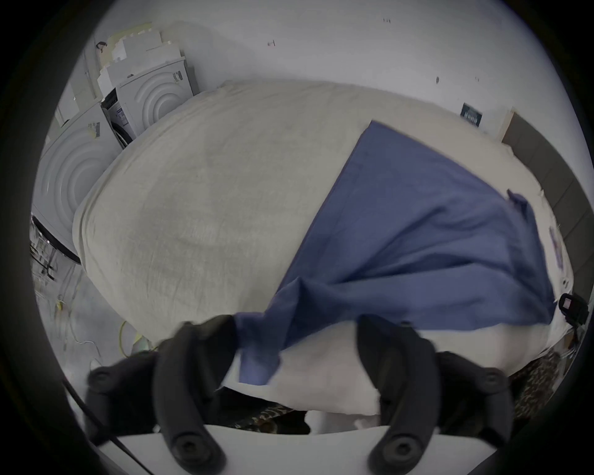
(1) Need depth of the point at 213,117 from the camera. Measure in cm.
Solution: 39.4
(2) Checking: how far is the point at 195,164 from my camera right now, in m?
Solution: 0.265
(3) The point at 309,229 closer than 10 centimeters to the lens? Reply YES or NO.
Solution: NO
